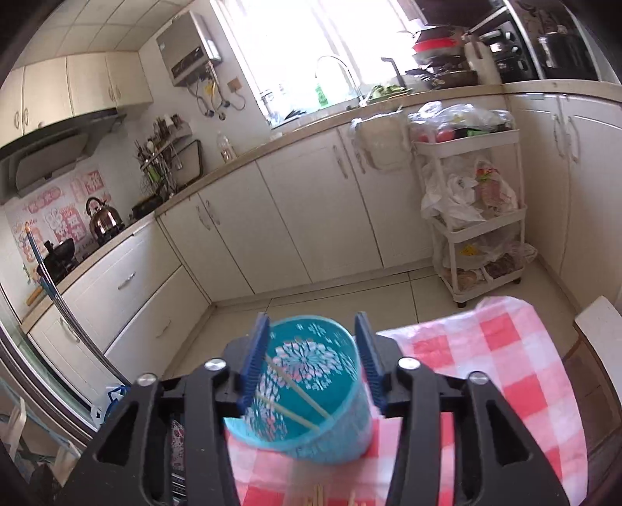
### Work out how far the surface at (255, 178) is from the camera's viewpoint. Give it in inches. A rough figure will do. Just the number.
39

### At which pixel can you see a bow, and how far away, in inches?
No bow visible.

